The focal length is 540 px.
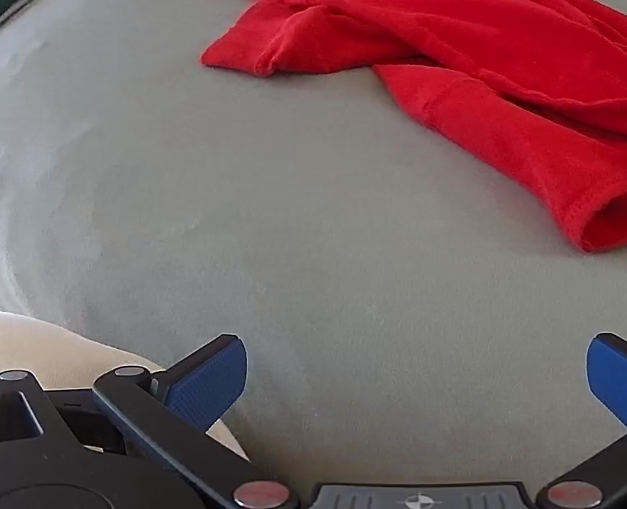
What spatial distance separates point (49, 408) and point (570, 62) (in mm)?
338

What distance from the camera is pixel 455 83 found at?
0.948ft

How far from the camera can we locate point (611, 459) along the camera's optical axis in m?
0.064

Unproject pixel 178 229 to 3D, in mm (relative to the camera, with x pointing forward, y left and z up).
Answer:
(260, 67, 11)

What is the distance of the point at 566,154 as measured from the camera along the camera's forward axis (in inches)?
9.77

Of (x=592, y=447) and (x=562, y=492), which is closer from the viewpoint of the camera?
(x=562, y=492)

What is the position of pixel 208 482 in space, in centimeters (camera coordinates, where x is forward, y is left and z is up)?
(6.8, 1.5, -3.1)

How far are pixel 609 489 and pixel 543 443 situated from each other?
155mm

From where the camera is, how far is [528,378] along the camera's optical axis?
0.212 meters

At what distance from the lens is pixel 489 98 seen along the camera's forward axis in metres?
0.280

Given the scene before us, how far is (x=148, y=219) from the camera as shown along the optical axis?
0.264 meters

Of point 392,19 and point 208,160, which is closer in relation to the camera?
point 208,160

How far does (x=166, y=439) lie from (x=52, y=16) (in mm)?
443

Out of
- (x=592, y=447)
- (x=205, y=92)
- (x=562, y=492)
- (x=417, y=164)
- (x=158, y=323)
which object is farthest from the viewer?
(x=205, y=92)

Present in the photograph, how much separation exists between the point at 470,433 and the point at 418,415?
22mm

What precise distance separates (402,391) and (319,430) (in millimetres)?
37

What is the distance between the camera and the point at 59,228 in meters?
0.265

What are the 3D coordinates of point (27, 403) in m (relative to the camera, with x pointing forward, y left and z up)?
(0.084, 0.052, -0.027)

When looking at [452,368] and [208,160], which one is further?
[208,160]

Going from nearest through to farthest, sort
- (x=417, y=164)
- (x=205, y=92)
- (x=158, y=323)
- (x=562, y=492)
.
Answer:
(x=562, y=492)
(x=158, y=323)
(x=417, y=164)
(x=205, y=92)

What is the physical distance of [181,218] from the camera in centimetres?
26.4

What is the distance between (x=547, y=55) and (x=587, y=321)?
0.599 ft

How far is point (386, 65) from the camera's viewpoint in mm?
332
